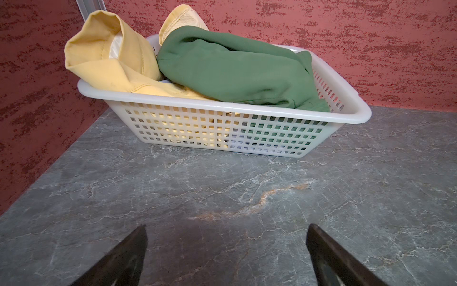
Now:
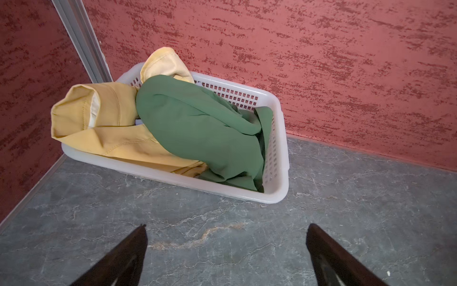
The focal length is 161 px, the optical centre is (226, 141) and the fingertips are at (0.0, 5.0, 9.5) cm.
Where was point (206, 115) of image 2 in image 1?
[245, 50]
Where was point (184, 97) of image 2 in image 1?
[216, 36]
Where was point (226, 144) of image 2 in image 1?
[275, 67]
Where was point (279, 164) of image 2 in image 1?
[342, 93]
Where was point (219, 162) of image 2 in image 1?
[276, 84]
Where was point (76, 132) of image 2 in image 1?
[96, 60]
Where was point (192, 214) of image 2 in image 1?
[240, 179]
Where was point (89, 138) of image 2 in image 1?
[112, 69]
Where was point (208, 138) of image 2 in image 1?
[252, 66]
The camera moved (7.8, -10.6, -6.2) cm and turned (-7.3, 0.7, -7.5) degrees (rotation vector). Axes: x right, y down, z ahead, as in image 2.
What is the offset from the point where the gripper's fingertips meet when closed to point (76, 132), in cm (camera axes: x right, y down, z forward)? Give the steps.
Same point in image 1: (96, 60)
Lens distortion: small
Corrected for the turn = (96, 60) rotated by (7.3, -0.7, 7.5) degrees = (96, 13)
Disparity in y = 13 - 132 = -119 px
Pixels from centre = 13 - 141 = -128 px
Depth = (focal length * move down - pixels from centre * move ahead) / disparity = (161 * (-10.6) - (-128) * (-6.2)) / (-119) = (-1706.6 - 793.6) / (-119) = -2500.2 / (-119) = 21.0 cm
Right of the camera ≈ -19.7 cm
Down from the camera ≈ -1.1 cm
From the fingertips = (right, down, depth) - fingertips = (-19.7, -1.1, 21.0) - (0.0, 5.0, 9.5) = (-19.7, -6.1, 11.5) cm
Would closing now pinch that exact spot? no
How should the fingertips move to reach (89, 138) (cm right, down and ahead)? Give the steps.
Same point in image 1: (112, 69)
Lens distortion: small
Corrected for the turn = (112, 69) rotated by (7.3, -0.7, 7.5) degrees = (113, 26)
Disparity in y = 26 - 138 = -112 px
Pixels from centre = 26 - 141 = -115 px
Depth = (focal length * move down - pixels from centre * move ahead) / disparity = (161 * (-10.6) - (-115) * (-6.2)) / (-112) = (-1706.6 - 713) / (-112) = -2419.6 / (-112) = 21.6 cm
Right of the camera = (x - centre x) * depth / focal length = (89 - 226) * 21.6 / 161 = -18.4 cm
Down from the camera = (y - centre y) * depth / focal length = (138 - 141) * 21.6 / 161 = -0.4 cm
From the fingertips = (right, down, depth) - fingertips = (-18.4, -0.4, 21.6) - (0.0, 5.0, 9.5) = (-18.4, -5.4, 12.1) cm
Would closing now pinch that exact spot? no
